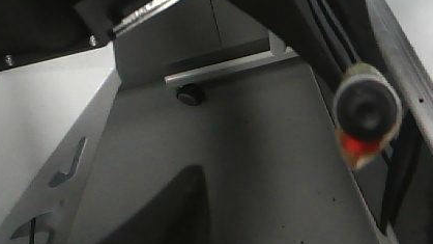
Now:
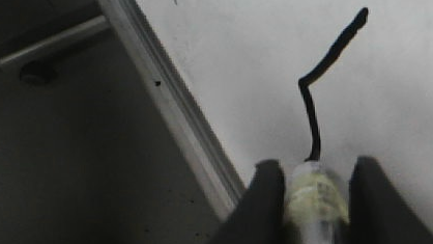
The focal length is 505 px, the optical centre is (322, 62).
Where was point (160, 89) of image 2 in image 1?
[422, 105]
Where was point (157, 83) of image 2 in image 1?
[421, 100]
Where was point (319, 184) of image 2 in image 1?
moved
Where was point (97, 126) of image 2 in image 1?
[234, 150]
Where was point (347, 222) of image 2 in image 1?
on the gripper
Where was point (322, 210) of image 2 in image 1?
moved
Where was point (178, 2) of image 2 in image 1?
out of view
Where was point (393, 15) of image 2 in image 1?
out of view
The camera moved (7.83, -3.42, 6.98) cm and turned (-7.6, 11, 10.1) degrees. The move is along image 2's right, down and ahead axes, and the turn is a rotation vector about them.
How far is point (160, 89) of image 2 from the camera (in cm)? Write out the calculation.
Match in image 1: (422, 105)
Lens distortion: small
Corrected for the turn = (422, 105) rotated by (7.6, -11, -10.1) degrees = (324, 28)
Shift in x = 324 − 160 = 164 px
Pixels from centre = 324 − 322 = 2 px
Depth = (focal length × move right − pixels from centre × move ahead) ÷ shift = (505 × 7.83 − 2 × 6.98) ÷ 164 = (3954.15 − 13.96) ÷ 164 = 3940.19 ÷ 164 = 24.0 cm
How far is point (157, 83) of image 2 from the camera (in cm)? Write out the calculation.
Match in image 1: (421, 100)
Lens distortion: small
Corrected for the turn = (421, 100) rotated by (7.6, -11, -10.1) degrees = (322, 24)
Shift in x = 322 − 157 = 165 px
Pixels from centre = 322 − 322 = 0 px
Depth = (focal length × move right − pixels from centre × move ahead) ÷ shift = (505 × 7.83 − 0 × 6.98) ÷ 165 = (3954.15 − 0) ÷ 165 = 3954.15 ÷ 165 = 24.0 cm
